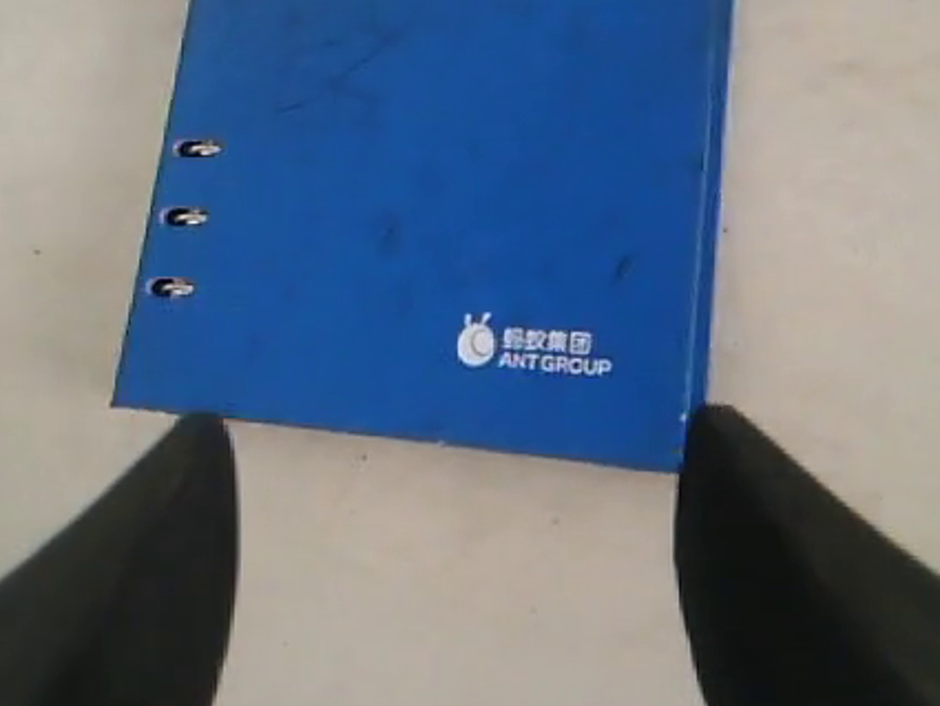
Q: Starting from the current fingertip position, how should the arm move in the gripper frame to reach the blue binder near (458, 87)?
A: To get to the blue binder near (458, 87): 0.003 metres right, 0.005 metres up and 0.154 metres forward.
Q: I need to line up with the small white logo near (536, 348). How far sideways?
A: That's 0.019 metres right.
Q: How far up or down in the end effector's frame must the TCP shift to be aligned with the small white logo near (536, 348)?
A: The gripper's vertical error to the small white logo near (536, 348), expressed in its own frame, is 0.041 metres down.
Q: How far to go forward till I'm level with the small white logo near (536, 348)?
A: I'd say 0.107 metres.
